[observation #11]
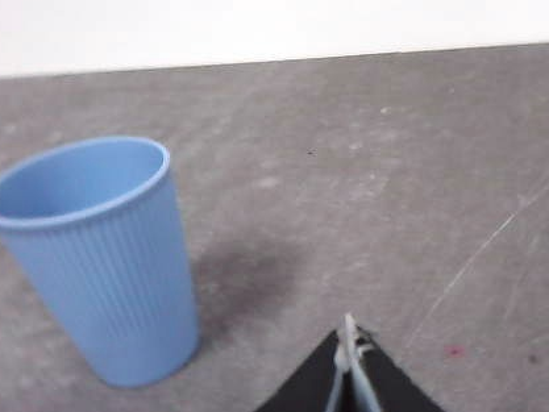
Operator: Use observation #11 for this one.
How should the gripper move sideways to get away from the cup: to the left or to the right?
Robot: Right.
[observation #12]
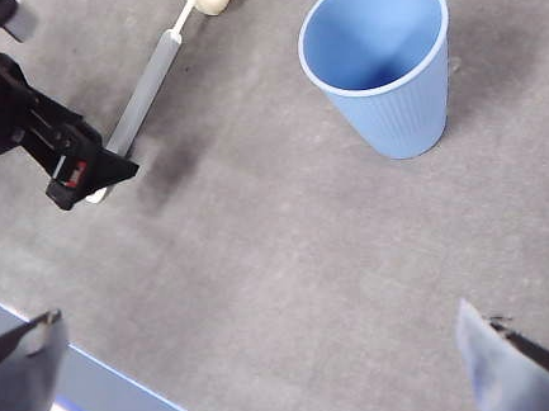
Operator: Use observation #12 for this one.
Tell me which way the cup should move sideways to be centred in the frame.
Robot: Left.
